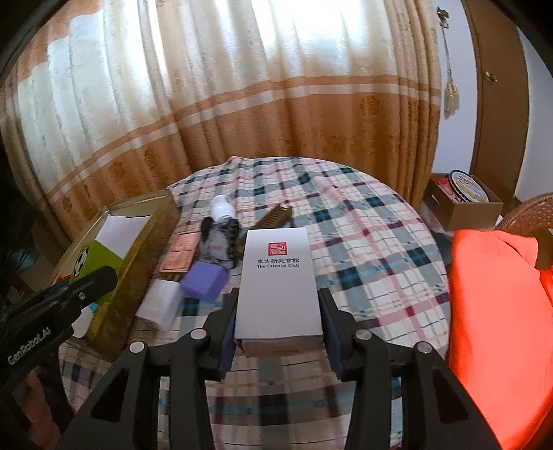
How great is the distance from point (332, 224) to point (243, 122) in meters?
0.469

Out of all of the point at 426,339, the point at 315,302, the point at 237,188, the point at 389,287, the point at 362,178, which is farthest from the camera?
the point at 237,188

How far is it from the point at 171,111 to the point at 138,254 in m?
0.521

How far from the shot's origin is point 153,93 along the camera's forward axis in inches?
18.23

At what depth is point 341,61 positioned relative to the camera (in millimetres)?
467

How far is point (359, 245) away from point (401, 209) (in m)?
0.093

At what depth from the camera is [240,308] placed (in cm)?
9.7

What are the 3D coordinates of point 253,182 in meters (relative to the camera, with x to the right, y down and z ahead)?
(-0.047, -0.106, 0.389)

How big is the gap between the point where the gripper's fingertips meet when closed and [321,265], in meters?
0.096

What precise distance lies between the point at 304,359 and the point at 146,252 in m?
0.229

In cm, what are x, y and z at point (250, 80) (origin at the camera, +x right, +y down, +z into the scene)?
(-7.7, -43.5, 46.3)

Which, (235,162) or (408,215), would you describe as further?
(235,162)

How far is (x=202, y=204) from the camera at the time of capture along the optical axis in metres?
0.364

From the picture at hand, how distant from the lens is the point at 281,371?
138 millimetres

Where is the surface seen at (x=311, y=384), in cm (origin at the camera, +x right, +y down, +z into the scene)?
(2.3, 10.4, 12.4)

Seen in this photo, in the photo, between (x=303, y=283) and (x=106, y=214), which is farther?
(x=106, y=214)

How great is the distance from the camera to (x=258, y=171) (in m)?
0.410

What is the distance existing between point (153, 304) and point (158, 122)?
2.051 feet

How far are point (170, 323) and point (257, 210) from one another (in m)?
0.202

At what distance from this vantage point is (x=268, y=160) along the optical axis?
1.488 feet

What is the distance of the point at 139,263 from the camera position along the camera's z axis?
0.221m

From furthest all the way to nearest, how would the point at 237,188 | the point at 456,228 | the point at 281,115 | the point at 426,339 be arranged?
1. the point at 456,228
2. the point at 281,115
3. the point at 237,188
4. the point at 426,339

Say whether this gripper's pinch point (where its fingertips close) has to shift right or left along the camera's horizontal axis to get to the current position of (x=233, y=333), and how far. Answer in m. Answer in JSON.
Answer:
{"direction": "left", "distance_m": 0.022}

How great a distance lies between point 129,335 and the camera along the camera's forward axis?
0.581 ft

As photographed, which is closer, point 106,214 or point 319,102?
point 106,214

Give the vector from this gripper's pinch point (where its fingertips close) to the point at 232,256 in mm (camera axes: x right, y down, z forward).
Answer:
(-51, -17, 97)

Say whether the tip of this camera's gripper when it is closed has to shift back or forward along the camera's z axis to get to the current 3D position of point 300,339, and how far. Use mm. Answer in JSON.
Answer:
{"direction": "back", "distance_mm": 41}
